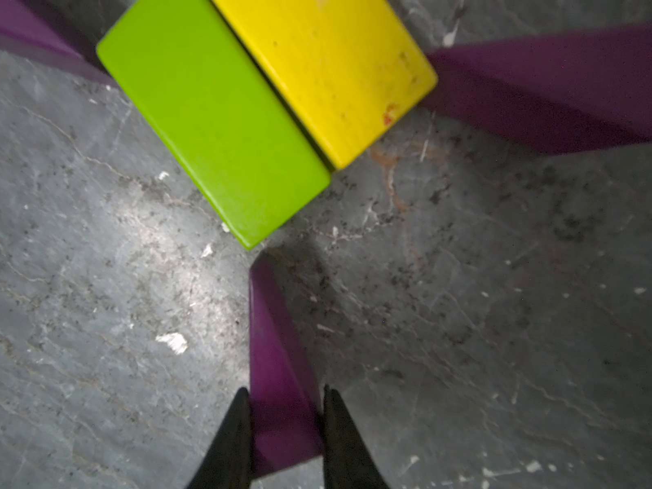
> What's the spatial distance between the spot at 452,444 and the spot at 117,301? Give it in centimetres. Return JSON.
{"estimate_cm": 14.6}
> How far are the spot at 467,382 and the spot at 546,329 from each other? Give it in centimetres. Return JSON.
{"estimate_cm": 3.4}
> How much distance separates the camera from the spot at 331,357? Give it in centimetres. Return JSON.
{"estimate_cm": 10.9}
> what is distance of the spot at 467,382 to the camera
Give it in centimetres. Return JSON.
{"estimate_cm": 11.5}
